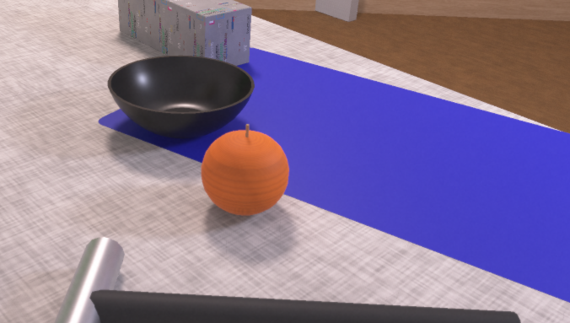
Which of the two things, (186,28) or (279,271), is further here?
(186,28)

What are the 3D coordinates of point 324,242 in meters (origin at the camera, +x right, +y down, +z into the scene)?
(0.030, 0.062, 0.475)

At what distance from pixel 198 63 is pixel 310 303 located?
1.176 ft

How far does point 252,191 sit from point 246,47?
13.74 inches

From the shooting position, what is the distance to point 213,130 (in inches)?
23.07

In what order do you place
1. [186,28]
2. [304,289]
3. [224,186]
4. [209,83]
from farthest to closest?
[186,28]
[209,83]
[224,186]
[304,289]

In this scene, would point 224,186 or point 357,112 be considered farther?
point 357,112

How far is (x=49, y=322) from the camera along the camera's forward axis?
382 mm

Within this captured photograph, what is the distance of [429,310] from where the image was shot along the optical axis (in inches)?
15.06

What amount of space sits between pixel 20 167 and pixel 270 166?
22.8cm

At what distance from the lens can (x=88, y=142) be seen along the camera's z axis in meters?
0.580

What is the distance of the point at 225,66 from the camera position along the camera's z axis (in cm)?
65.4

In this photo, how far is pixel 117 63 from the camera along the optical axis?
751mm

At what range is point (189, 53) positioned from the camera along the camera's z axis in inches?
29.45

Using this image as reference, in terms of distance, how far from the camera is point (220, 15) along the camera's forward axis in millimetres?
719

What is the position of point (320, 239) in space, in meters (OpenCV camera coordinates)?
(0.027, 0.060, 0.479)

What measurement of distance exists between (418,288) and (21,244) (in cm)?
28.6
